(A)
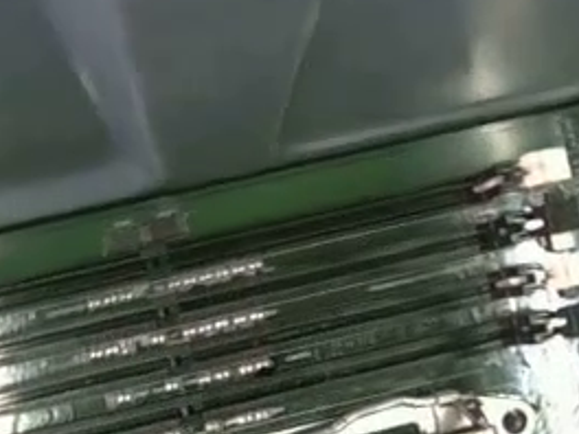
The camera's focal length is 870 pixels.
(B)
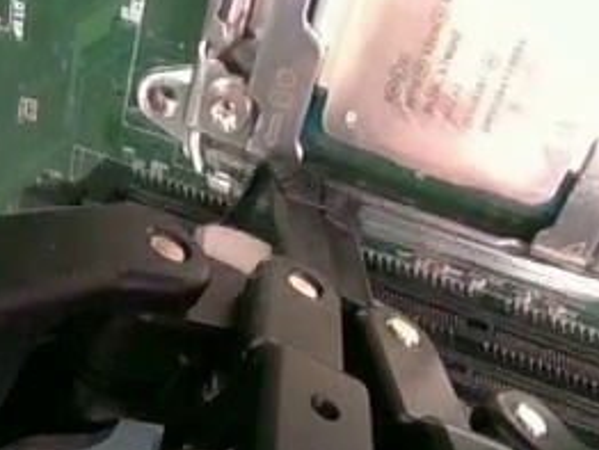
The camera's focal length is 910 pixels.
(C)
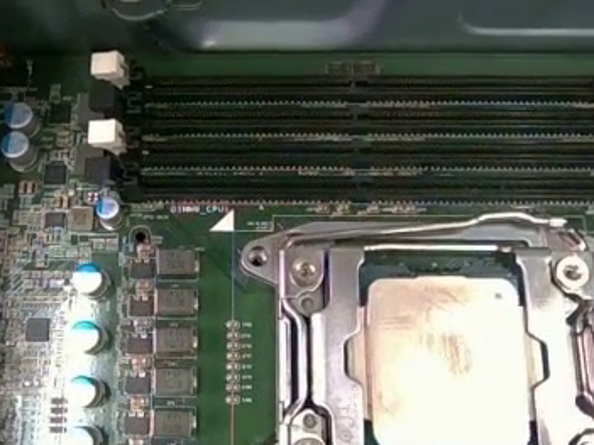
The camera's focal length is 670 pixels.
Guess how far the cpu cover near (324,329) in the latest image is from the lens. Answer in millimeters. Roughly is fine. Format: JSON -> {"value_mm": 174}
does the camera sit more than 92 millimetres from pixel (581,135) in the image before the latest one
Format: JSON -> {"value": true}
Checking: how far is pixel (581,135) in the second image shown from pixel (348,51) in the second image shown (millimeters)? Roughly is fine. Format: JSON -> {"value_mm": 37}
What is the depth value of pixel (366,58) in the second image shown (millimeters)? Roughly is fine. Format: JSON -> {"value_mm": 139}
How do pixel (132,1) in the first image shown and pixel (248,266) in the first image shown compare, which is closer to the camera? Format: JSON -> {"value": "pixel (132,1) in the first image shown"}
